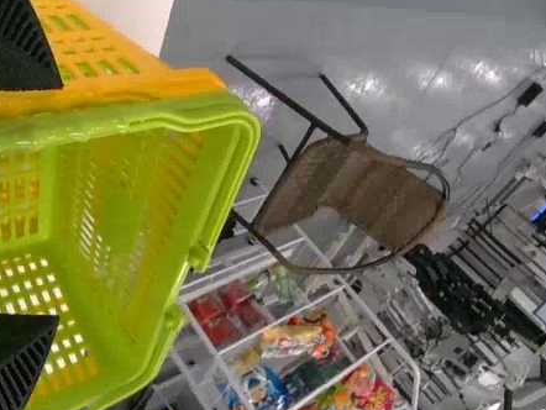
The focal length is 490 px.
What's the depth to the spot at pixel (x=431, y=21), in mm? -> Estimated at 2284 mm.
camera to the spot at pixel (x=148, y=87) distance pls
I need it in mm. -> It's about 238 mm away.
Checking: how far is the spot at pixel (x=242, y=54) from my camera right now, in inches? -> Somewhere near 65.2 in.
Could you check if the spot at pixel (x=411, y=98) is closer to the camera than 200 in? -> Yes.
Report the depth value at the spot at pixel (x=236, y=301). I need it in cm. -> Its depth is about 191.3 cm.
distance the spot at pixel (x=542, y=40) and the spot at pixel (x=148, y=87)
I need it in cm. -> Approximately 384.1 cm.
